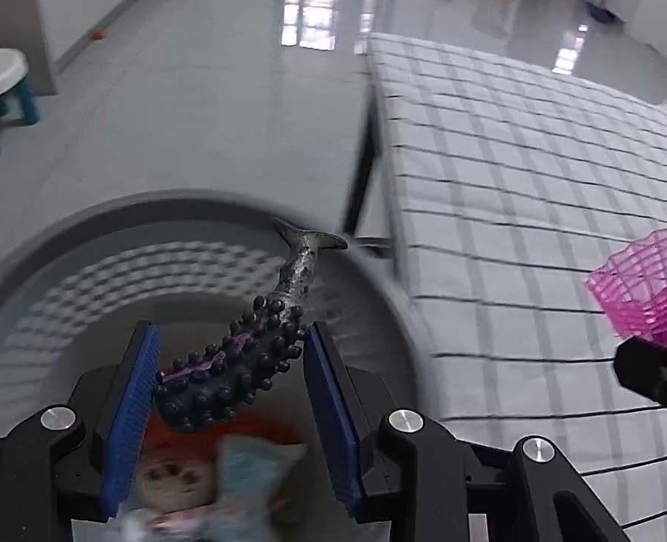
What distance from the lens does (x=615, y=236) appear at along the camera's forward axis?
0.359 m

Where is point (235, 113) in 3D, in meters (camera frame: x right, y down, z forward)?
(-0.252, -0.416, 1.140)

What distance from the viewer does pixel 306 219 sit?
278mm

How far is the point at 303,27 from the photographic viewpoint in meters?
1.582

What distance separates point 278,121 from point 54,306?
3.226 ft

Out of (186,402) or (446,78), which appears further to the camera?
(446,78)

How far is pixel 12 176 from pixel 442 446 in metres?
1.121

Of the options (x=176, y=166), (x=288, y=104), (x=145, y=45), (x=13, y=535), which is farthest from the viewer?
(x=145, y=45)

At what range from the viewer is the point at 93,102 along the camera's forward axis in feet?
3.548

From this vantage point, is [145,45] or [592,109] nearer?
[592,109]

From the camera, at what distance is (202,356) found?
117 millimetres

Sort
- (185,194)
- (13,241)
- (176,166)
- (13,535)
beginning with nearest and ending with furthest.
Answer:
(13,535) < (185,194) < (13,241) < (176,166)

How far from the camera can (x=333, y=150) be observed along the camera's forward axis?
1.108m

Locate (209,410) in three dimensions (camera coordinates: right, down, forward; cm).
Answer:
(-3.0, 3.6, 11.0)

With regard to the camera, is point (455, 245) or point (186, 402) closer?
point (186, 402)

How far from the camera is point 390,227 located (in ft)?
1.076

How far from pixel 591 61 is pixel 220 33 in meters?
1.940

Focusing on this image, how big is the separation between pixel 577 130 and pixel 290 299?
0.485 meters

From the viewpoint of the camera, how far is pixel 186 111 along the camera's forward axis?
1.111m

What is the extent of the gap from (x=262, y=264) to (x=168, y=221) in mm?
69

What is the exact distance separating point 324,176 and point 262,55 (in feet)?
2.061

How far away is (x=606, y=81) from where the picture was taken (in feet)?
6.140

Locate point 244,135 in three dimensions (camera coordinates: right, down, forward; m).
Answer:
(-0.216, -0.337, 1.085)
